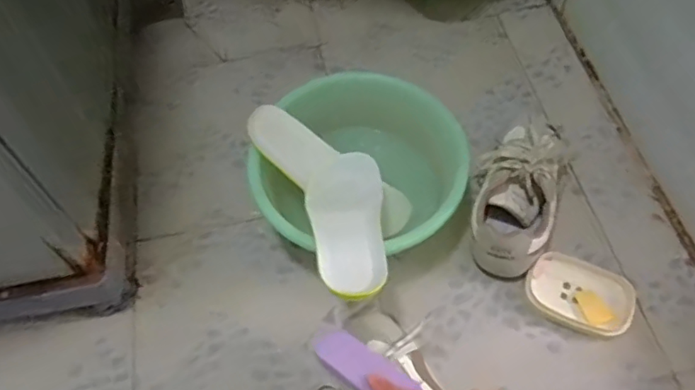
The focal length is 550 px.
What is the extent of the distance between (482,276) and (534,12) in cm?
47.6

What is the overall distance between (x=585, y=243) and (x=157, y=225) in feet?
1.819

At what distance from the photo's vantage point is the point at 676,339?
63.1 centimetres

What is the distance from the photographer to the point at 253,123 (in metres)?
0.650

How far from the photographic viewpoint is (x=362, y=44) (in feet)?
2.807

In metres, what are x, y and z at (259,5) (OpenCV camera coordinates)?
(-0.147, -0.318, 0.925)

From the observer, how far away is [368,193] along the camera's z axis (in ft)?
2.099

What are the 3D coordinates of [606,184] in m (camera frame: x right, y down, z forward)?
(0.345, -0.014, 0.738)

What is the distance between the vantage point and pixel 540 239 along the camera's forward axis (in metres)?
0.628

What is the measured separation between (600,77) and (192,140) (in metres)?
0.606

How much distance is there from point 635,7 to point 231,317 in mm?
629

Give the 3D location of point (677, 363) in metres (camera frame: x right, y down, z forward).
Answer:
(0.368, 0.188, 0.617)

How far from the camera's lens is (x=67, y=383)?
626 millimetres

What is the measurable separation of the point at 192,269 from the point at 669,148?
2.011 feet

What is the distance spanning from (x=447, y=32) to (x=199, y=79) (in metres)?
0.390

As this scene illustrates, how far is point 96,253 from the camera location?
62.2cm

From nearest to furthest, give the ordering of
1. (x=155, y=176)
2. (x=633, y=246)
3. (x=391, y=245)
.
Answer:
(x=391, y=245)
(x=633, y=246)
(x=155, y=176)

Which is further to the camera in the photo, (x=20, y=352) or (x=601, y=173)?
(x=601, y=173)

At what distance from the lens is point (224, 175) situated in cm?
78.1

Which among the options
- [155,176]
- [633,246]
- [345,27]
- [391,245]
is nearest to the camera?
[391,245]

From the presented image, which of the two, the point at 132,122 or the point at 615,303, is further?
the point at 132,122

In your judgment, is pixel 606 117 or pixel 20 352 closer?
pixel 20 352

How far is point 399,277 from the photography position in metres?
0.682
